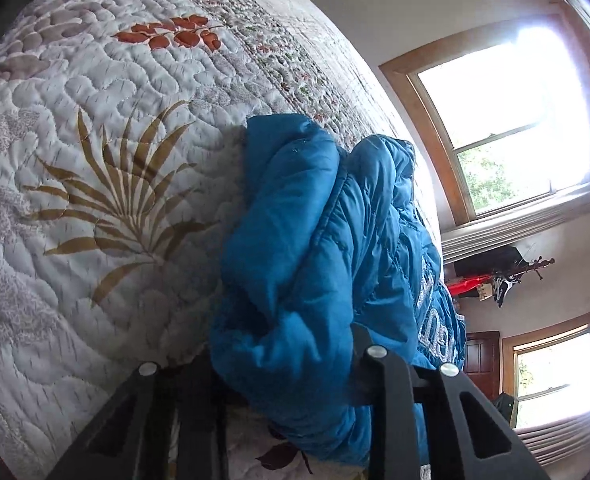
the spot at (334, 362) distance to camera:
6.9 centimetres
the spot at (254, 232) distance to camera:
8.3 centimetres
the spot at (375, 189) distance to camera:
11.8 centimetres
